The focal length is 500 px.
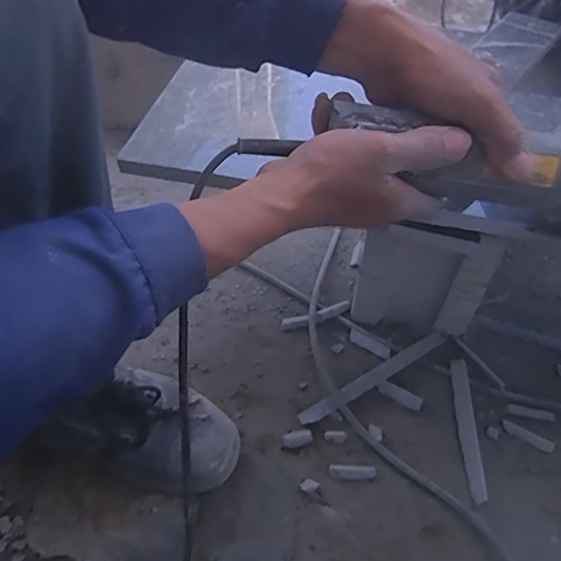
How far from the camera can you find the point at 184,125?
516 mm

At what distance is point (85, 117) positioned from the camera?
325 millimetres

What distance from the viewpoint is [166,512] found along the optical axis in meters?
0.53

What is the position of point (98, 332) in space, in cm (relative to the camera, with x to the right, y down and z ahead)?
(-9.9, 2.8, 27.2)

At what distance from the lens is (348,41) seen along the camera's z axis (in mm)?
346

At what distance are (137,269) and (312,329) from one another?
0.39 metres

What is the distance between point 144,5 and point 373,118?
0.17 meters

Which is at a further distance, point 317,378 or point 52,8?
point 317,378

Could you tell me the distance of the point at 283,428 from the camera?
0.58 m

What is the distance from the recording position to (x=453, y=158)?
0.34 metres

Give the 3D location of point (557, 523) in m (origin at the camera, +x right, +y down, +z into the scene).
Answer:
(0.287, 0.252, 0.522)

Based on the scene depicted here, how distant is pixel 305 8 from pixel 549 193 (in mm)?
218

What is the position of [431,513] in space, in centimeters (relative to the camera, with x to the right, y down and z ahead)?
(15.6, 24.0, 51.9)

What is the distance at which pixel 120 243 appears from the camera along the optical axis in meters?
0.28

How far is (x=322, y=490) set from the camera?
0.54 metres

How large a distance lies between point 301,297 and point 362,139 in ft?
1.25

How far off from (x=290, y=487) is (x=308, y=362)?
0.492 feet

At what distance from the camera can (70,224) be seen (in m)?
0.28

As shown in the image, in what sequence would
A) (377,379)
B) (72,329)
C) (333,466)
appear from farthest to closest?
(377,379) → (333,466) → (72,329)

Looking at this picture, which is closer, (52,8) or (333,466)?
(52,8)

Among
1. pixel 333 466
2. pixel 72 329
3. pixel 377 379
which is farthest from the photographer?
pixel 377 379

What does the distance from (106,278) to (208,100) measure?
33.2 centimetres

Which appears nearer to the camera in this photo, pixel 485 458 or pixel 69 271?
pixel 69 271
